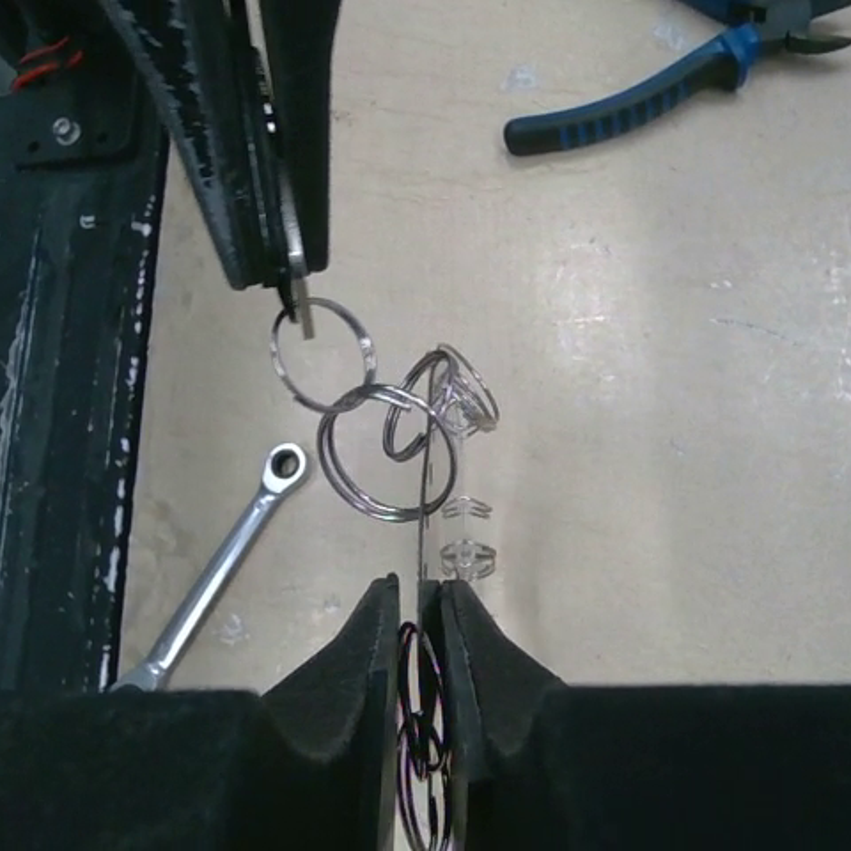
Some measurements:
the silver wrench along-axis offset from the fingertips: 13.8cm
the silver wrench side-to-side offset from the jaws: 6.3cm left
